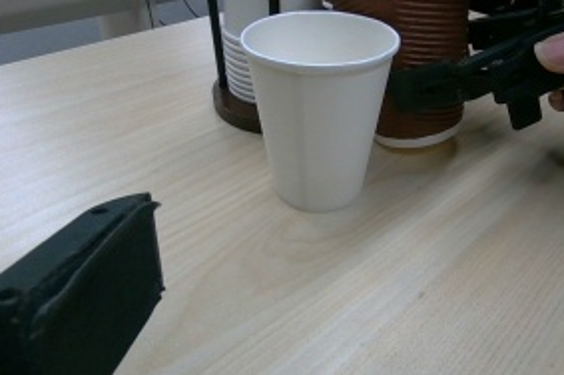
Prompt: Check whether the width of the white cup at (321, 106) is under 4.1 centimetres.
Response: No

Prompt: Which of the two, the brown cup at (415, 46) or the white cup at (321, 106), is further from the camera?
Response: The brown cup

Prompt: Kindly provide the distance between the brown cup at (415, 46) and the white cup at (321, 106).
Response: 8 centimetres

